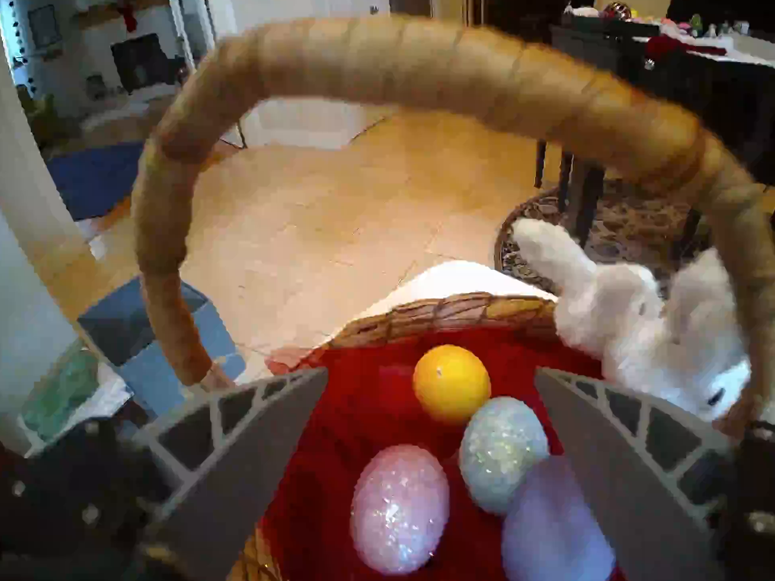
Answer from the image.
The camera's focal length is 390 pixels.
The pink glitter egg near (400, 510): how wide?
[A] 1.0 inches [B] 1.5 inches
[B] 1.5 inches
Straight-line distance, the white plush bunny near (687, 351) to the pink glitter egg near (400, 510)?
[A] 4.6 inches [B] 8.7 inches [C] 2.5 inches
[A] 4.6 inches
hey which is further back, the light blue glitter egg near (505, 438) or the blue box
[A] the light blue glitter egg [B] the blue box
[B] the blue box
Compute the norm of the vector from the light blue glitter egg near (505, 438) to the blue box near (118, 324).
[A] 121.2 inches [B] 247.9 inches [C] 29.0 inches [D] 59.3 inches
[D] 59.3 inches
